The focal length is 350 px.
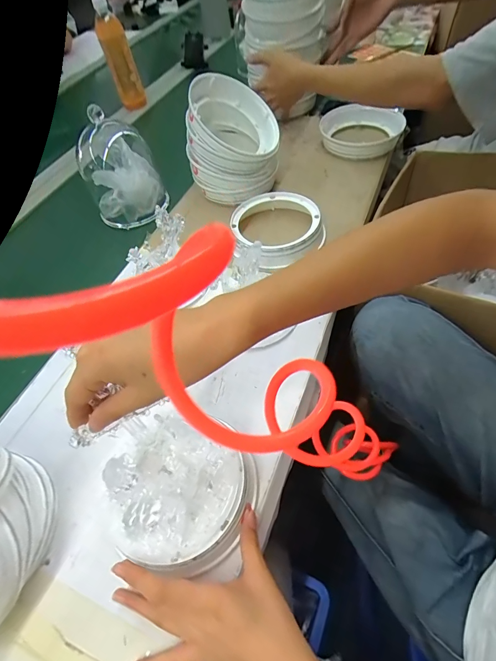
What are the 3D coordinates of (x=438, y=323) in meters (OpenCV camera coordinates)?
(0.243, -0.009, 0.445)

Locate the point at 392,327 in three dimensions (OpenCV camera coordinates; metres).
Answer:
(0.178, -0.004, 0.431)

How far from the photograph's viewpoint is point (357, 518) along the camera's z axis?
499 mm

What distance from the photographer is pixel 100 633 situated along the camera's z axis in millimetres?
298

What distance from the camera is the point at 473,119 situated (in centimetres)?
58.9

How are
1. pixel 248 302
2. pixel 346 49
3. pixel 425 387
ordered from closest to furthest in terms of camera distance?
pixel 248 302 < pixel 425 387 < pixel 346 49

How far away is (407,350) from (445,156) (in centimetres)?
45.2

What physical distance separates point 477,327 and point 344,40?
81.7 cm

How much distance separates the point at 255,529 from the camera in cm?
31.7

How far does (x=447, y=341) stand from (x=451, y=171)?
1.381 ft

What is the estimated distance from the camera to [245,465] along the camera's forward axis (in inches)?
13.43

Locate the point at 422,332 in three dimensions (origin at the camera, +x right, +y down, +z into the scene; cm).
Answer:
(21.4, 0.3, 42.8)

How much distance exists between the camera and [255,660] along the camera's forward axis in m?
0.244

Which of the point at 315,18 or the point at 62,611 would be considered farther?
the point at 315,18

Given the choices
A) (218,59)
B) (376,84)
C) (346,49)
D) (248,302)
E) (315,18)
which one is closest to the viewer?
(248,302)

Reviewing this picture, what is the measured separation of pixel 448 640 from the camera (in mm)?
376

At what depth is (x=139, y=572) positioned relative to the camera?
0.883ft

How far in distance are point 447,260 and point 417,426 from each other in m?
0.284

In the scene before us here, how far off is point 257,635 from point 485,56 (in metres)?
0.750

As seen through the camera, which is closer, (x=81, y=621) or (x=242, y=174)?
(x=81, y=621)

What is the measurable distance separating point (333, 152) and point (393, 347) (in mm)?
450

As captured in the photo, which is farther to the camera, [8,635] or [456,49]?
[456,49]

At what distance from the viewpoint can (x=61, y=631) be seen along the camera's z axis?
300mm
